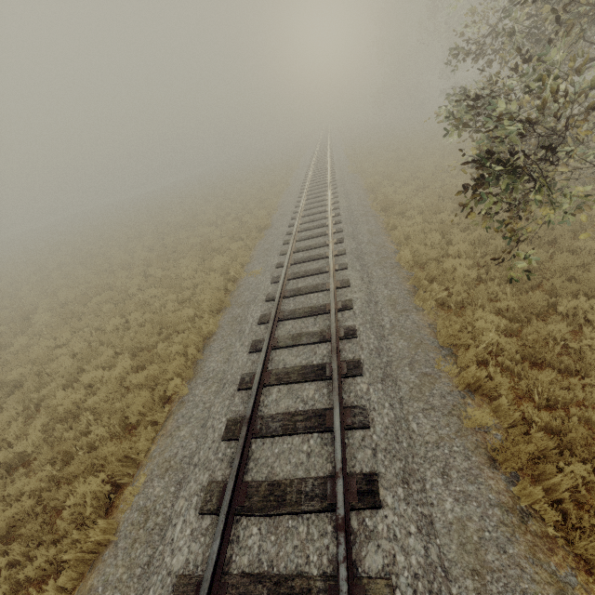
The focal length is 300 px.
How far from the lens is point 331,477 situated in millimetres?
4078

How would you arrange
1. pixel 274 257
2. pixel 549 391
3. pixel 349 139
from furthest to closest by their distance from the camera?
1. pixel 349 139
2. pixel 274 257
3. pixel 549 391

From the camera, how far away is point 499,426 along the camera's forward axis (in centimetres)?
461

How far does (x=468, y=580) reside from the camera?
121 inches

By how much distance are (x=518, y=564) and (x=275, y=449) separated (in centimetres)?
312

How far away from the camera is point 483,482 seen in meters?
3.78

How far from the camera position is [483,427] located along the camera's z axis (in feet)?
14.7

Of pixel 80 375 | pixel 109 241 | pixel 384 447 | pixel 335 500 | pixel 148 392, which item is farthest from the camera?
pixel 109 241

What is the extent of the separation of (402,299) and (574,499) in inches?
178

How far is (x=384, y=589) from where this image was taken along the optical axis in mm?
3029

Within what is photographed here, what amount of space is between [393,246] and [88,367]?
10.4 m

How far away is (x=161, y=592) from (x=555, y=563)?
14.5 feet

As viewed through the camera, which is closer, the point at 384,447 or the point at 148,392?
the point at 384,447

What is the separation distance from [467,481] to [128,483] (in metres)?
5.67

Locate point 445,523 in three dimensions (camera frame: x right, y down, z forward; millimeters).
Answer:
(1750, 2672, 3512)

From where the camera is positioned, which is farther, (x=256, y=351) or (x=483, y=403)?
(x=256, y=351)

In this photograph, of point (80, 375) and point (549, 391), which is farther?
point (80, 375)

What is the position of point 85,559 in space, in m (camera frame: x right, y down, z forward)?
(-3.16, 3.89, 4.43)

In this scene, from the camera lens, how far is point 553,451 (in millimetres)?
4109

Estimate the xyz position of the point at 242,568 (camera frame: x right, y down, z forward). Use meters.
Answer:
(-0.66, 3.21, 3.53)

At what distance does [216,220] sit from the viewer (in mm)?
20172

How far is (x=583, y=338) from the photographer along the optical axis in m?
5.36

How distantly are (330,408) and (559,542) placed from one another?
9.94 ft
